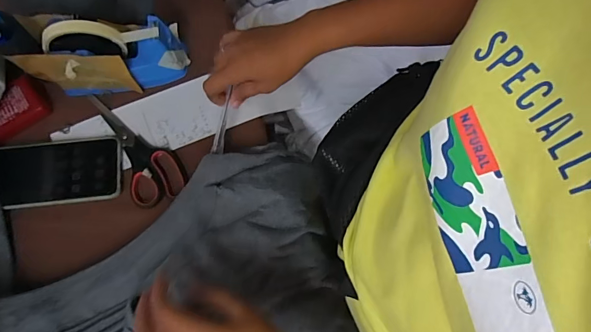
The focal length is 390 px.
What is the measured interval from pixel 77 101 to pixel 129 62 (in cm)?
9.6

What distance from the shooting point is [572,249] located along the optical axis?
0.157 metres

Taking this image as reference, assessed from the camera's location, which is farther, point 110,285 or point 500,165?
point 110,285

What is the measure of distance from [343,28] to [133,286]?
1.163 feet

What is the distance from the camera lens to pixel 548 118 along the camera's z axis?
0.168 m

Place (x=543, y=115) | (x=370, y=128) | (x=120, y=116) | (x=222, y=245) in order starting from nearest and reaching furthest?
(x=543, y=115) → (x=370, y=128) → (x=222, y=245) → (x=120, y=116)

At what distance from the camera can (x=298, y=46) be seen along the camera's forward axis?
1.312ft

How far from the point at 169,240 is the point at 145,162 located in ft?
0.368

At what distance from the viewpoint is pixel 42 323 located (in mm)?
417

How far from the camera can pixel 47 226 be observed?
475 mm

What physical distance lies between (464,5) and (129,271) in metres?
0.445

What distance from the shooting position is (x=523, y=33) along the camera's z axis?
0.564ft

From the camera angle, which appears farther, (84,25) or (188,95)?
(188,95)

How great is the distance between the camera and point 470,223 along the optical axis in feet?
0.633

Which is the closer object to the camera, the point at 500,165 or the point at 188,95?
the point at 500,165

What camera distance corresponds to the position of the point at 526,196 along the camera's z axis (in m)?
0.174

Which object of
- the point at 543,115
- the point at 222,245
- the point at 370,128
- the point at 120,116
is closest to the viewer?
the point at 543,115

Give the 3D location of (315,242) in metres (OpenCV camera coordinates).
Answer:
(0.023, 0.090, 0.455)

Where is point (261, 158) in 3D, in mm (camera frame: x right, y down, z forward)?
(-40, -9, 468)

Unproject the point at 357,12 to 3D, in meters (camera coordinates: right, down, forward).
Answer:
(0.062, -0.151, 0.385)

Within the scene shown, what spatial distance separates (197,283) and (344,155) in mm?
207

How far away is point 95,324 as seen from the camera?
1.382 ft

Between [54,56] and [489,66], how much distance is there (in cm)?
45.2
